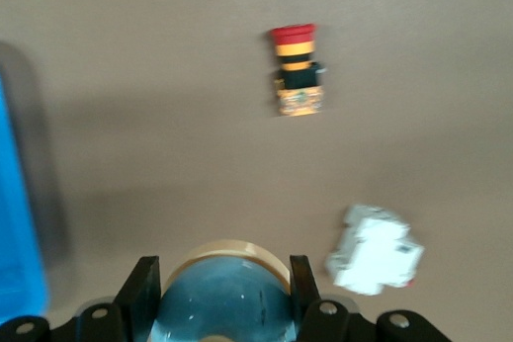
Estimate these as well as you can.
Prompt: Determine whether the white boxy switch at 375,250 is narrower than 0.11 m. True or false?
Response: True

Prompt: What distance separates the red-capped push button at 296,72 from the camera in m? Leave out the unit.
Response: 0.327

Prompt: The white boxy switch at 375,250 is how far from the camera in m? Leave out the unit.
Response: 0.361

